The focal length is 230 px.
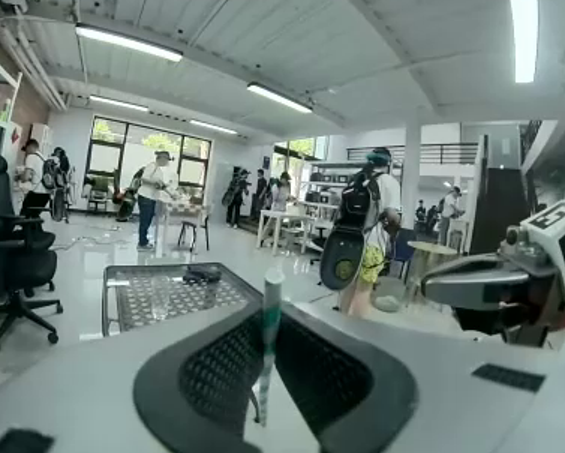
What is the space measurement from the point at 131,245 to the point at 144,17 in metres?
3.240

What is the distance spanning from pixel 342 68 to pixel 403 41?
919 mm

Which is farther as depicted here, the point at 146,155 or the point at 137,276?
the point at 146,155

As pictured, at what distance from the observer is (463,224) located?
455.7 cm

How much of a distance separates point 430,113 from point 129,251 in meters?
5.306

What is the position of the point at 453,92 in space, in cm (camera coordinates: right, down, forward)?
(254.6, -186.0, 252.3)

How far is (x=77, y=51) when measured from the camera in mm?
1996

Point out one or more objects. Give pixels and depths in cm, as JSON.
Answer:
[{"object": "table", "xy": [143, 291], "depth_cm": 82.4}]

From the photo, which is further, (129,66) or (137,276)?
(129,66)

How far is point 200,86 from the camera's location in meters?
3.376

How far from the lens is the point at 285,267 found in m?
3.446

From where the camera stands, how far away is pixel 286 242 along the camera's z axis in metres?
4.786

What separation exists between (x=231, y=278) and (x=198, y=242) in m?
3.123

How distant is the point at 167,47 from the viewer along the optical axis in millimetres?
1785

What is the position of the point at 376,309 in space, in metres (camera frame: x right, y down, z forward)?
(1.011, 0.910, 2.333)

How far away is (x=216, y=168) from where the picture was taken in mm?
5211

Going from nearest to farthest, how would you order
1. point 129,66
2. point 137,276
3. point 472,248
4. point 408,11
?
point 137,276, point 408,11, point 129,66, point 472,248

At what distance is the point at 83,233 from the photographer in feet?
10.344
